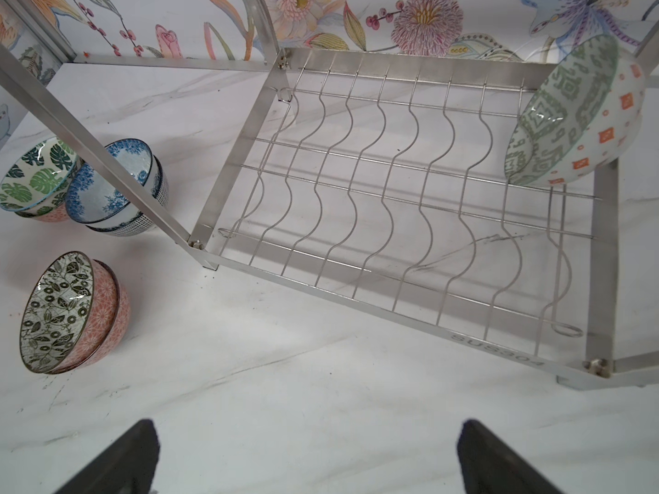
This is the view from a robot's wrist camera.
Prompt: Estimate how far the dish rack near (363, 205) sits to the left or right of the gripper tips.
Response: Best guess: 6.5 cm to the right.

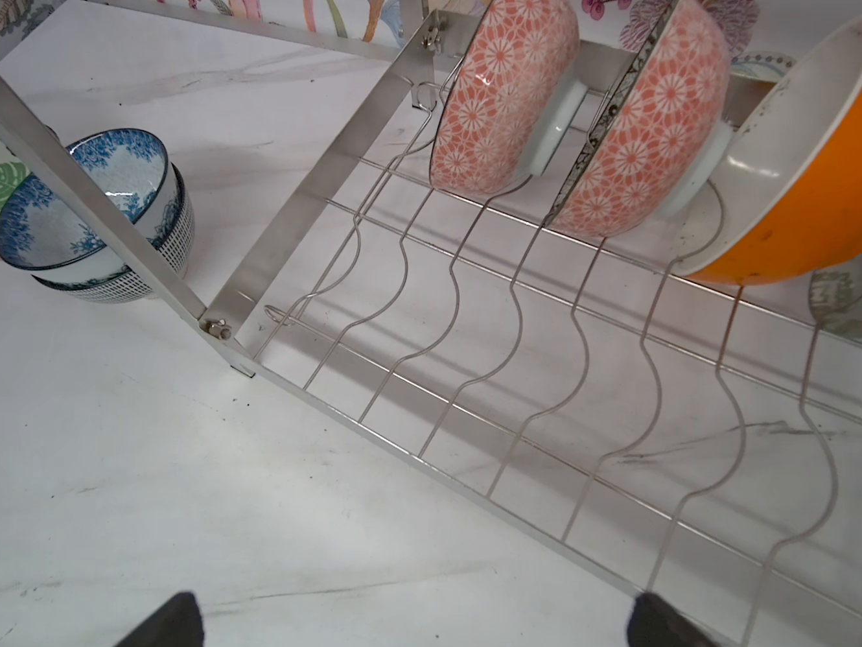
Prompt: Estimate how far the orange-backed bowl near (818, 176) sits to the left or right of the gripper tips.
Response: Best guess: 15.5 cm to the right.

